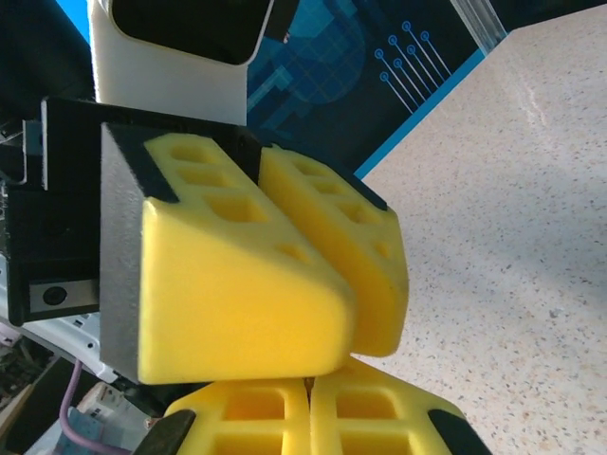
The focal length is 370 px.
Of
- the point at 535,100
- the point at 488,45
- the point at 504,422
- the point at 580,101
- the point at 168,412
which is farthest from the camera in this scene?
the point at 488,45

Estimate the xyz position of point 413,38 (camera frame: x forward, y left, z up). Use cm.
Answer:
(71.8, -21.1, 37.6)

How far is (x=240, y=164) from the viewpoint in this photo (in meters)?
0.117

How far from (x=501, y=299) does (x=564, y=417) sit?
0.104m

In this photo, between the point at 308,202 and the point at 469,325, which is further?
the point at 469,325

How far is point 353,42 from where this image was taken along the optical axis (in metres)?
0.698

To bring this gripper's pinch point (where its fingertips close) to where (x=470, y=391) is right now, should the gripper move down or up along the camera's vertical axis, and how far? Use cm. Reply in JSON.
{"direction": "down", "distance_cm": 8.6}

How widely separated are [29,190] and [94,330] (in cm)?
35.3

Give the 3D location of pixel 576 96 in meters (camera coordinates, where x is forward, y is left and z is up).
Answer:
(0.424, -0.313, 0.156)

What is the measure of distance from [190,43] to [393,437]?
0.367 feet

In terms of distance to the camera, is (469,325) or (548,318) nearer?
(548,318)

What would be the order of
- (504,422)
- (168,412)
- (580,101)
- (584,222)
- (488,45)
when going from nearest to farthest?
(168,412)
(504,422)
(584,222)
(580,101)
(488,45)

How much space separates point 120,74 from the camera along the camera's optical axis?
10.4 cm

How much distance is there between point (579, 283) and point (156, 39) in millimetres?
315

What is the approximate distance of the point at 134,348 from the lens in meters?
0.066

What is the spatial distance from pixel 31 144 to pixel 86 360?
0.369 metres

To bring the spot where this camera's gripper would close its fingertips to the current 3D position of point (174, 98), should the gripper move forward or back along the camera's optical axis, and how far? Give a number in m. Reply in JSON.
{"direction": "forward", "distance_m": 0.022}

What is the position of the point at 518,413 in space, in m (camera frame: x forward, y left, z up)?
(0.245, -0.142, -0.122)

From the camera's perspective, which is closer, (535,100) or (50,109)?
(50,109)

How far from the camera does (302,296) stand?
58 mm

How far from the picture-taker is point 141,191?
0.060 meters

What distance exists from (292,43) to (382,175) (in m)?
0.297

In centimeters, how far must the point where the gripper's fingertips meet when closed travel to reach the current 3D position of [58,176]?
8.1

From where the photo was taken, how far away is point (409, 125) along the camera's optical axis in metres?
0.735

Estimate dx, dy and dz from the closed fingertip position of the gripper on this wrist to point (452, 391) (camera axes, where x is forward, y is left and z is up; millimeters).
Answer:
(194, -114, -91)

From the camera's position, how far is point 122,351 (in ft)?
0.234

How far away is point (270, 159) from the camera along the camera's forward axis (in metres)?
0.102
